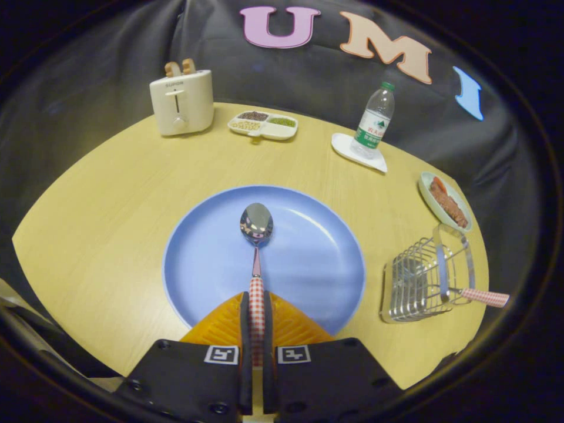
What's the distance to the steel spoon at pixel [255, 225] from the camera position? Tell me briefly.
The steel spoon at pixel [255, 225] sits about 20.8cm away.

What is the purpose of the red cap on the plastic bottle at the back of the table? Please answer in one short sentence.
The cap on the bottle is green rather than red, and it serves to seal the bottle.

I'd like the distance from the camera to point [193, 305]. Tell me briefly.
About 15.1cm from the camera.

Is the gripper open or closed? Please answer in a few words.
Closed around a checked handle.

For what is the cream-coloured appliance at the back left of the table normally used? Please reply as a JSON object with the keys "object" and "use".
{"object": "toaster", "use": "toasting slices of bread"}

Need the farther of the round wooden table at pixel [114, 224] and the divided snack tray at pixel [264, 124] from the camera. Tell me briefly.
The divided snack tray is more distant.

